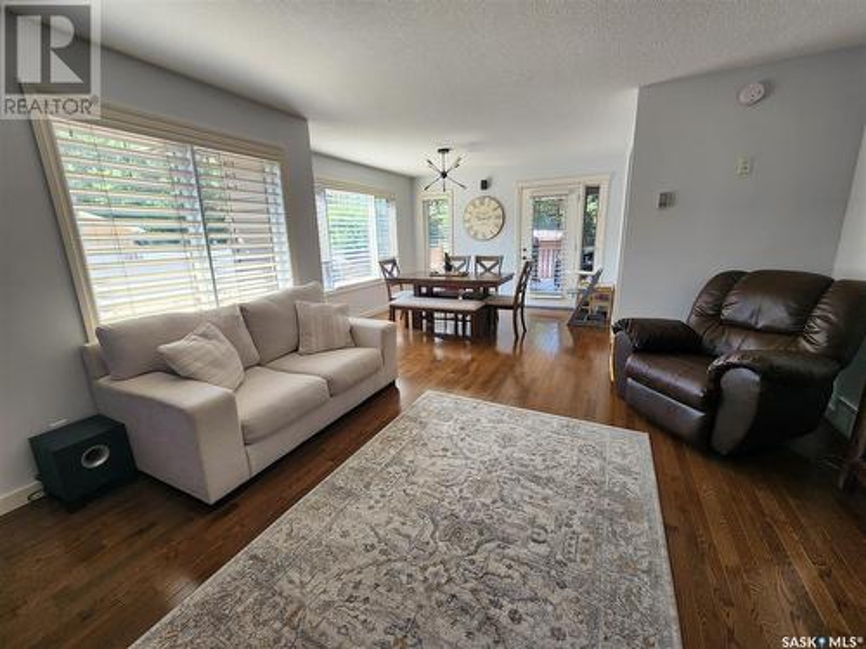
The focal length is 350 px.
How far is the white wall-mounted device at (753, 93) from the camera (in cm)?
253.7
